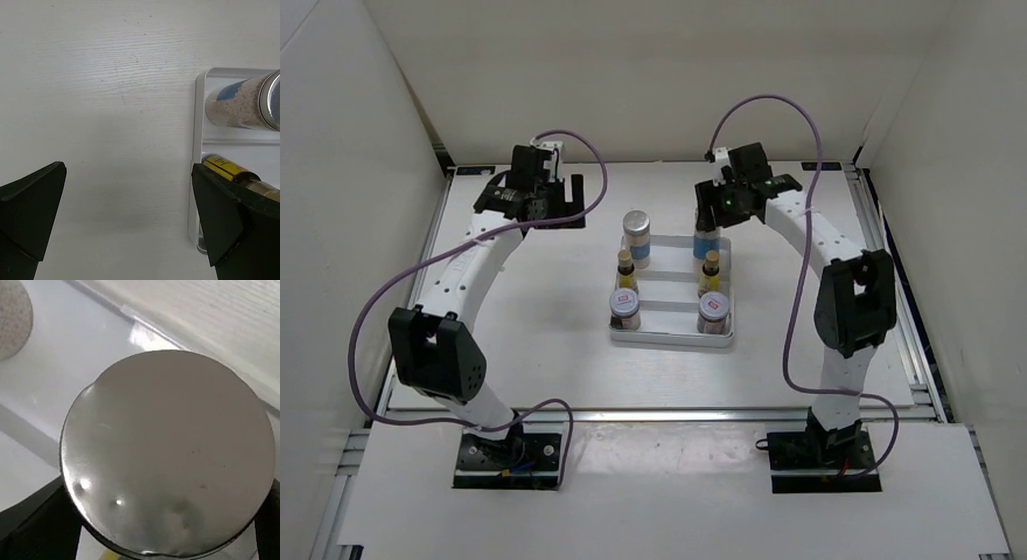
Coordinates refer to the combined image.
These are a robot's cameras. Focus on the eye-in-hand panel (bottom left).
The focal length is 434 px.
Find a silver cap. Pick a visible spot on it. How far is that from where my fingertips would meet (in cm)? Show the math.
Where the fingertips would meet: at (169, 480), depth ≈ 14.9 cm
Silver cap: at (167, 453), depth ≈ 11.5 cm
Forward = object depth - fingertip depth = 11.5 - 14.9 = -3.4 cm
Right of the fingertips ≈ 0.1 cm
Down from the fingertips ≈ -1.1 cm
Distance = √(forward² + right² + down²) = √((-3.4)² + 0.1² + (-1.1)²) = 3.6 cm
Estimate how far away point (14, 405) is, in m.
0.289
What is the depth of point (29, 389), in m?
0.286
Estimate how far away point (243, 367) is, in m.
0.263
